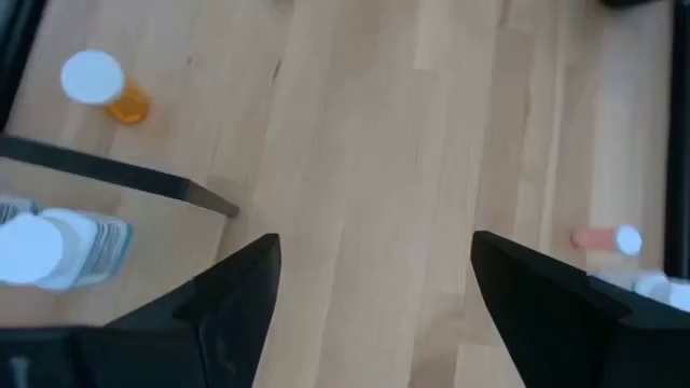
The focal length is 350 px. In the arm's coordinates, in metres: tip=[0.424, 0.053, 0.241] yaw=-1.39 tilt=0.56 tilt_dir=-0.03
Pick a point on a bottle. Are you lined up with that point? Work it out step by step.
Bottle: at (97, 85)
Spot straight below the gripper: (320, 256)
Gap right in the picture ~ -0.187 m
Gap up in the picture ~ 0.133 m
Picture right, in the arm's axes = (cos(yaw), sin(yaw)) = (cos(-1.39), sin(-1.39)) = (0.180, -0.984)
Picture up, in the arm's axes = (-sin(yaw), cos(yaw)) = (0.984, 0.180)
Move = gap right * picture right + gap up * picture up = -0.187 * (0.180, -0.984) + 0.133 * (0.984, 0.180) = (0.097, 0.208) m
Target = tip + move = (0.424, 0.053) + (0.097, 0.208) = (0.521, 0.261) m
Distance to move = sqrt(0.097**2 + 0.208**2) = 0.230 m
Lined up (within 0.02 m)? 0.230 >= 0.02, so no
